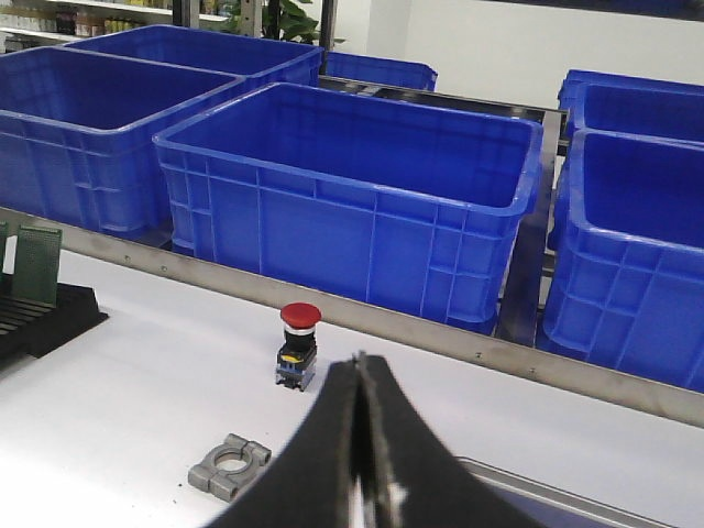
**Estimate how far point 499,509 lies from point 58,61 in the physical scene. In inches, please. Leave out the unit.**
46.2

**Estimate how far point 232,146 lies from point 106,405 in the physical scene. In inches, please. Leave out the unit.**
16.8

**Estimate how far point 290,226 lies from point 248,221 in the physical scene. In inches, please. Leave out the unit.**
2.2

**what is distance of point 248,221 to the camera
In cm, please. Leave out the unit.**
63.8

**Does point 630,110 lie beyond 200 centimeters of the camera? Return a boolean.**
false

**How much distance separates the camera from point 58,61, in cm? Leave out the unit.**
102.2

